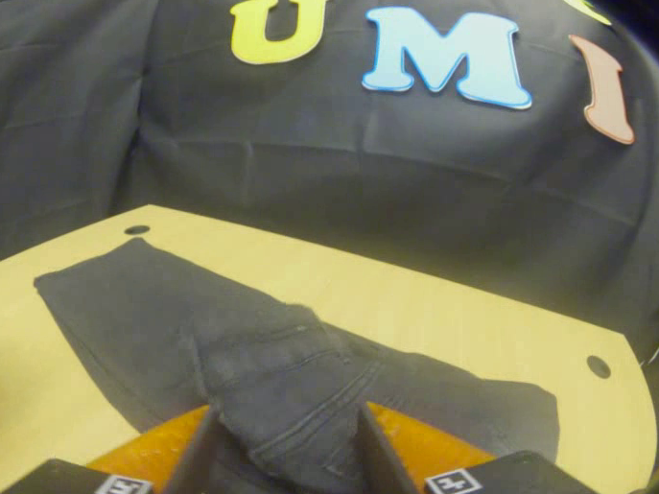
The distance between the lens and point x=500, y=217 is 517 mm.
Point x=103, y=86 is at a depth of 675 mm.
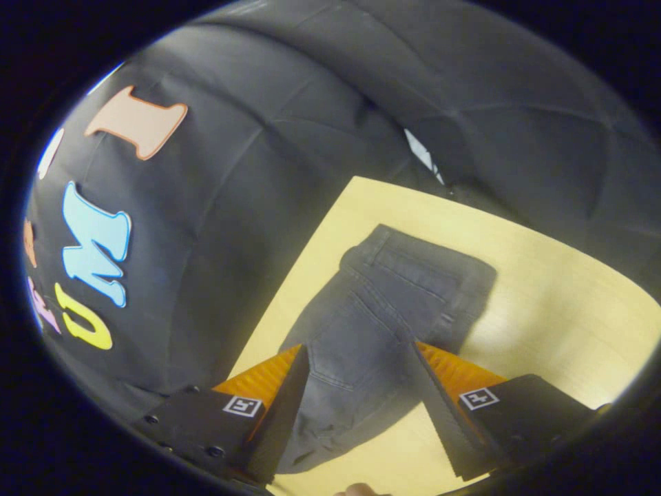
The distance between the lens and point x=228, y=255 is 474 mm.
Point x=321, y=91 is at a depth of 385 mm.
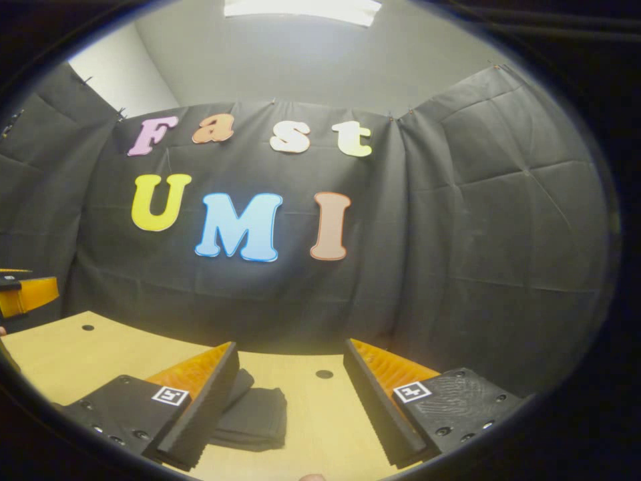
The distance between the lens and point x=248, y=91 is 1597 mm.
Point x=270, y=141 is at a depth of 904 mm.
